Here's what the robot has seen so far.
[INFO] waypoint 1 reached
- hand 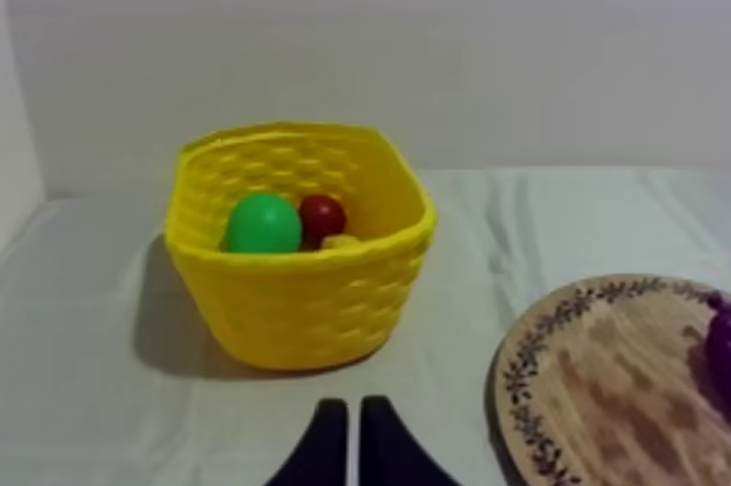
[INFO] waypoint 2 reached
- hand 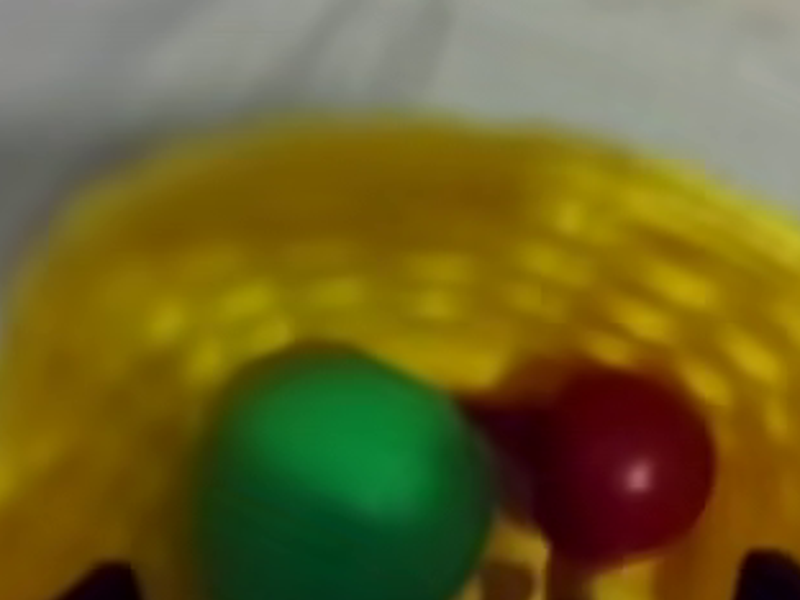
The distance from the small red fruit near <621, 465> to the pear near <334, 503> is 0.069 m.
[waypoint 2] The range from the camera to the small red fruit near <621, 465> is 0.229 m.
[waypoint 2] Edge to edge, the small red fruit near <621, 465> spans 0.045 m.
